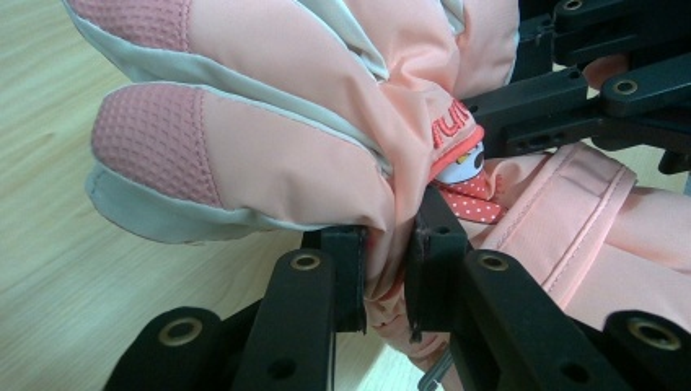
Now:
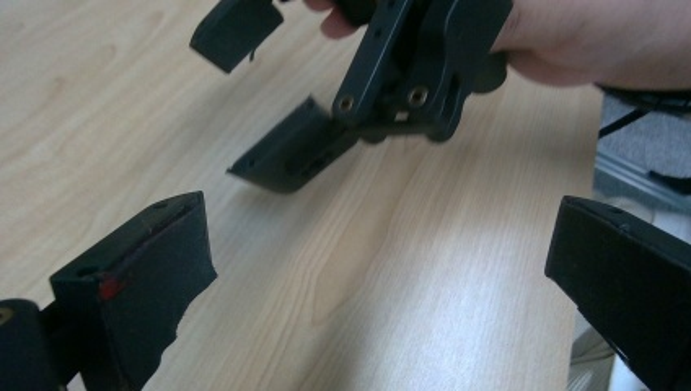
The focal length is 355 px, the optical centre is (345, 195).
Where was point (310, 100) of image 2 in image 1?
moved
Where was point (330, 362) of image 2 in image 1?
out of view
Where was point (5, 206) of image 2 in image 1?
[164, 252]
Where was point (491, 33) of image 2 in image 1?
moved
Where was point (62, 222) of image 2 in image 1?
[209, 277]
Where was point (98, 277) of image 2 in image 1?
on the gripper
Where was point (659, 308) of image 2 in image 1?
on the gripper
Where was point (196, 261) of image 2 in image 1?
on the gripper
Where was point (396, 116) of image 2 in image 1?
moved
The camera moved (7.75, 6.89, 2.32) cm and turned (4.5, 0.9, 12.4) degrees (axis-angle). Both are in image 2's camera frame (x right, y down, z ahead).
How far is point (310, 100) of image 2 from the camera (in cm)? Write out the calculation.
Match in image 1: it moved, so can't triangulate
Depth: about 11.1 cm
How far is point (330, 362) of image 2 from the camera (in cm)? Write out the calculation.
Match in image 1: out of view, so can't triangulate
Depth: about 16.8 cm
